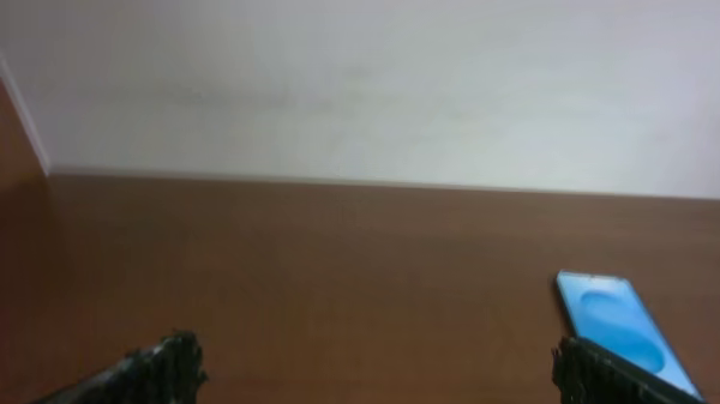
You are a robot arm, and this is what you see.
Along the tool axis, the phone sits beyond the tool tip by 21.1 centimeters.
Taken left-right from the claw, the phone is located 21.2 centimeters to the right.
